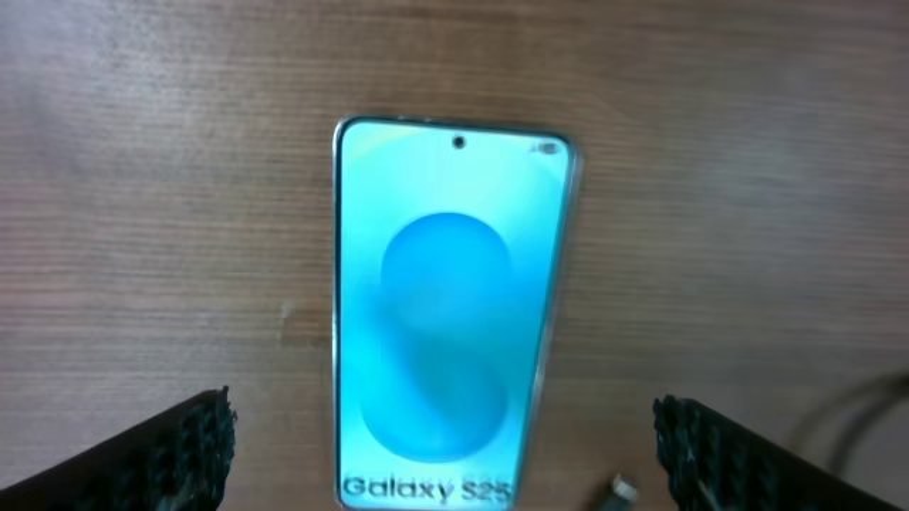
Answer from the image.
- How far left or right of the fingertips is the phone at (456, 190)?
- 1 mm to the right
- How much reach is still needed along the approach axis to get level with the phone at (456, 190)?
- 62 mm
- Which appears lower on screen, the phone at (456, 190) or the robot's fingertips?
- the robot's fingertips
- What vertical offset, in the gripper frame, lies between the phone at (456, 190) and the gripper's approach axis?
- 29 mm up
